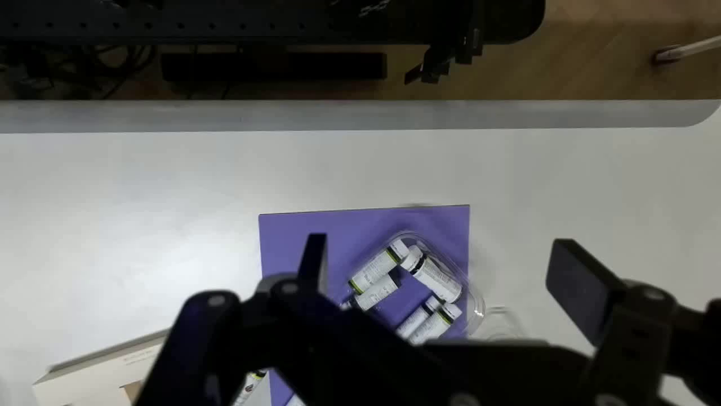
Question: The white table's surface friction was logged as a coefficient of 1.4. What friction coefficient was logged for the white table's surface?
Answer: 1.4

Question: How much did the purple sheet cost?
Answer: Can't tell from the photo

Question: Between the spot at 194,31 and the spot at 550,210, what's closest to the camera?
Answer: The spot at 194,31 is in front.

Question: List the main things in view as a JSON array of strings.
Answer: ["black gripper", "white table", "purple sheet", "clear round container", "small white bottles", "white box", "black cables", "wooden floor"]

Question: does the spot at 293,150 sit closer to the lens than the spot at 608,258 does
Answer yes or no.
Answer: Yes.

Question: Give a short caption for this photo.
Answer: Robot gripper above a tabletop

